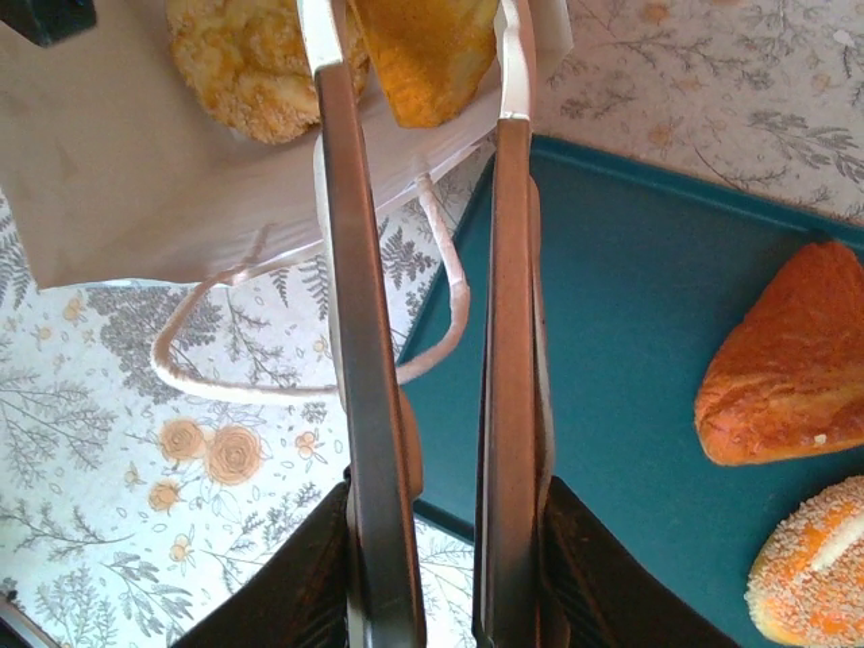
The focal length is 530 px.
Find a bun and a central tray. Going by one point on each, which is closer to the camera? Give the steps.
Bun: at (780, 394), depth: about 27.8 cm
Central tray: at (658, 257), depth: about 34.3 cm
Depths: 27.8 < 34.3
Answer: bun
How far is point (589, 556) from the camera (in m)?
0.065
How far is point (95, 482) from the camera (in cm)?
36.2
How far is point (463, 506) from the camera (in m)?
0.323
